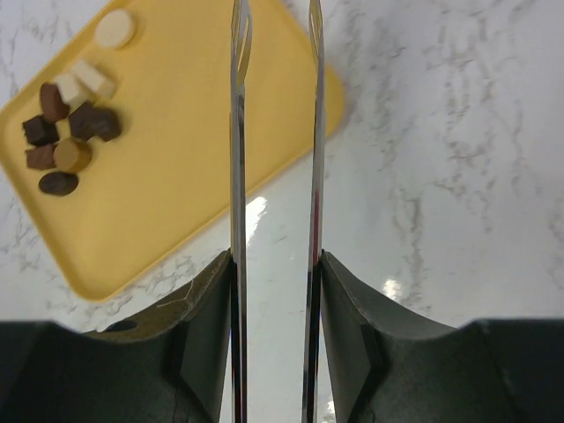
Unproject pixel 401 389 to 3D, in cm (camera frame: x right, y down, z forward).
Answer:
(2.0, 2.9, 5.6)

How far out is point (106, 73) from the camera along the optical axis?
1.066ft

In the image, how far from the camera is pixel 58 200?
0.340m

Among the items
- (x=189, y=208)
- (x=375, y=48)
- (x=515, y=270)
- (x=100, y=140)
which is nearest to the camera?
(x=515, y=270)

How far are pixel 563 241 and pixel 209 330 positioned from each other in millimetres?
267

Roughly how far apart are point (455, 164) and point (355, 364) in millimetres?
226

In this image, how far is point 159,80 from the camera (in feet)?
1.024

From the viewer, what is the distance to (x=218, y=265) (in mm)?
125

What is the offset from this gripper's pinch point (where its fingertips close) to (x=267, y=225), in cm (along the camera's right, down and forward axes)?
(-0.9, -1.0, 14.4)

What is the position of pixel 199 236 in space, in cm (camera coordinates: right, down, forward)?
(-7.2, 2.2, 30.7)

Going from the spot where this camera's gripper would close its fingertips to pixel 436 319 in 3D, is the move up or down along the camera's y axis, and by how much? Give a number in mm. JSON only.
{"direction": "down", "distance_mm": 61}

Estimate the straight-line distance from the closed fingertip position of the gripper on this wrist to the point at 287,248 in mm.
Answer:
140

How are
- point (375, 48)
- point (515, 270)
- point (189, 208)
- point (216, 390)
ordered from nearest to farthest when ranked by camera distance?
point (216, 390) < point (515, 270) < point (375, 48) < point (189, 208)

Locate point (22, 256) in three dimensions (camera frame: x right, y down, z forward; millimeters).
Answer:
(-268, 46, 354)

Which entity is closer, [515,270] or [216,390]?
[216,390]

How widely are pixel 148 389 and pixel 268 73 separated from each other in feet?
0.900

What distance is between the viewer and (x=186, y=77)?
306 millimetres

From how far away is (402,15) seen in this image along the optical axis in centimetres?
26.5

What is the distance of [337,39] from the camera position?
0.909 ft

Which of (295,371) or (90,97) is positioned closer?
(295,371)

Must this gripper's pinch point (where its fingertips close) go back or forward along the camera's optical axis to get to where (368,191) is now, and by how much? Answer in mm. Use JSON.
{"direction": "forward", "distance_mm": 124}

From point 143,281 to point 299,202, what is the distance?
0.543 feet

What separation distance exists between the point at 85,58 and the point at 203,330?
346 millimetres

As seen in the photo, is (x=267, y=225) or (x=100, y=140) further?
(x=100, y=140)

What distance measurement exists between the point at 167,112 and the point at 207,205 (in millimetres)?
93

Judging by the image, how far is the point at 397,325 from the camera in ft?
0.236

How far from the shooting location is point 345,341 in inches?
3.45
